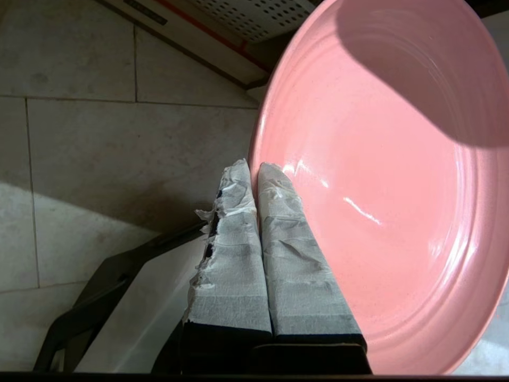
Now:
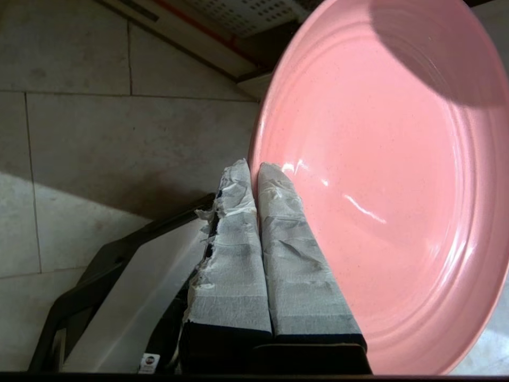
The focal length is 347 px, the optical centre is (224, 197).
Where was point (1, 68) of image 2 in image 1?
[1, 72]
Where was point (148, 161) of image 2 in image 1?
[153, 170]
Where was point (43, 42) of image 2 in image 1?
[46, 45]
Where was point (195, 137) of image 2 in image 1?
[202, 146]
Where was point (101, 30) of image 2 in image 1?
[106, 33]
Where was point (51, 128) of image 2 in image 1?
[52, 135]
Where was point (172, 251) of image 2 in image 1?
[180, 267]
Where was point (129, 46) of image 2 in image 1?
[135, 50]
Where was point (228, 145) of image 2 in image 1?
[236, 154]
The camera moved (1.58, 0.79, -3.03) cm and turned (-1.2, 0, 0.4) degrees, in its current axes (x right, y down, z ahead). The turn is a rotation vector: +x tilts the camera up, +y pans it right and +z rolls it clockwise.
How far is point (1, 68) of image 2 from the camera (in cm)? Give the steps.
In image 1: (1, 72)
Lens distortion: small
Corrected for the turn = (1, 72) rotated by (1.2, 0, -0.4) degrees = (-2, 65)
Disparity in x = -2 - 1 = -3 px, too small to triangulate
Depth ≈ 56.5 cm
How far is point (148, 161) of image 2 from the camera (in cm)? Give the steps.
In image 1: (153, 170)
Lens distortion: small
Corrected for the turn = (153, 170) rotated by (1.2, 0, -0.4) degrees = (153, 163)
Disparity in x = 153 - 148 = 5 px, too small to triangulate
Depth ≈ 69.1 cm
